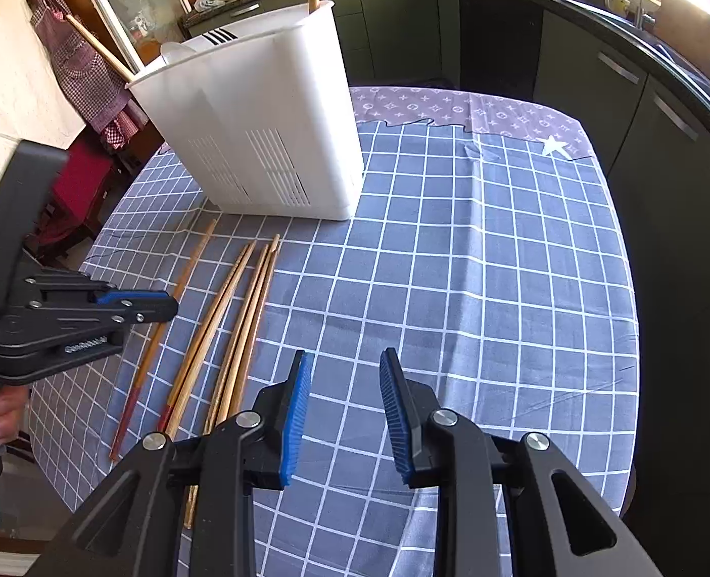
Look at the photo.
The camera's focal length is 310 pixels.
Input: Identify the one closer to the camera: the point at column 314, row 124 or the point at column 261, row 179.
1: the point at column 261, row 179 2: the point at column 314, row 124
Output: 2: the point at column 314, row 124
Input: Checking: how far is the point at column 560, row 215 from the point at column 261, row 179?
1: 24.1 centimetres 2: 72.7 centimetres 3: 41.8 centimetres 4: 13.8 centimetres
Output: 1: 24.1 centimetres
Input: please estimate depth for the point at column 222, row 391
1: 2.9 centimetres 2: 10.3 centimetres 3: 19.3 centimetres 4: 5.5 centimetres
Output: 3: 19.3 centimetres
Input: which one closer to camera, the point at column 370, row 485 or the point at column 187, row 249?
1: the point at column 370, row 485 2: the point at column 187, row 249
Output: 1: the point at column 370, row 485
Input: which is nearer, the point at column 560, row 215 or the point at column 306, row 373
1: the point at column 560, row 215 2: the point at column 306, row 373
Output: 2: the point at column 306, row 373
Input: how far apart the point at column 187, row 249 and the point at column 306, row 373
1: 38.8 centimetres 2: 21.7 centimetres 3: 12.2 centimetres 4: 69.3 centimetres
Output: 2: 21.7 centimetres
